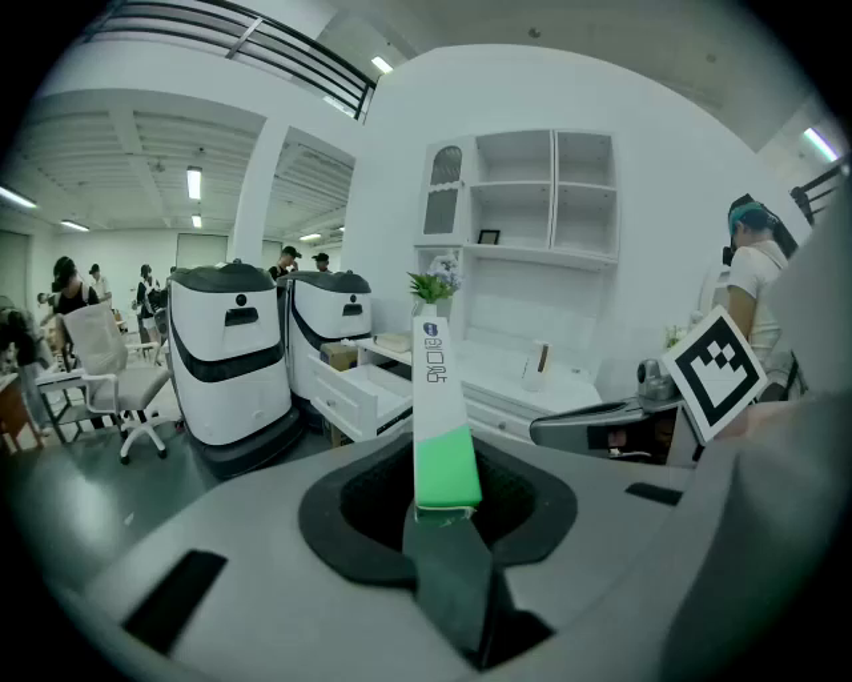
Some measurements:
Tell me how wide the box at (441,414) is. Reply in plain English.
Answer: Just about 2.8 cm.
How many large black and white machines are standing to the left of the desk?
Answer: There are two.
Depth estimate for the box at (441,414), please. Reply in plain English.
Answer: The box at (441,414) sits about 10.0 cm away.
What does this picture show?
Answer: It shows a wide-angle view from a gripper in a bright indoor workspace with white furniture, large machines and several people.
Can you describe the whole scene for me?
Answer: A gripper holds a long white and green box in front of a white desk with shelves above it and a drawer pulled open. To the left are two large black and white robot-like machines and an office chair, with people in the room behind them. On the right, a person in a white top stands near a black and white square marker.
